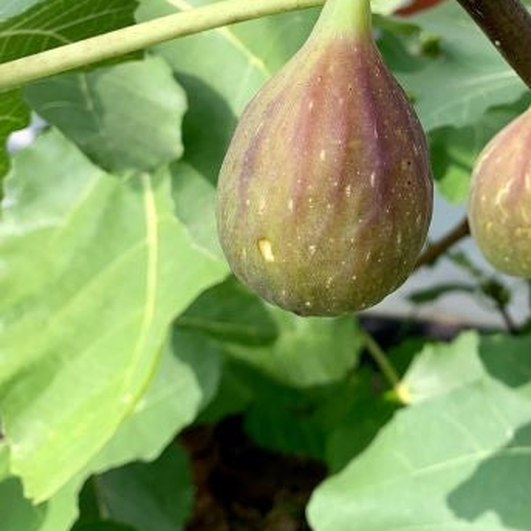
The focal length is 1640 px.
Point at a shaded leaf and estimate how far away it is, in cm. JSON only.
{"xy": [92, 304], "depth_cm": 43.6}
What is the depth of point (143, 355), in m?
0.41
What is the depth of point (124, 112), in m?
0.40
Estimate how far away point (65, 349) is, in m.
0.43
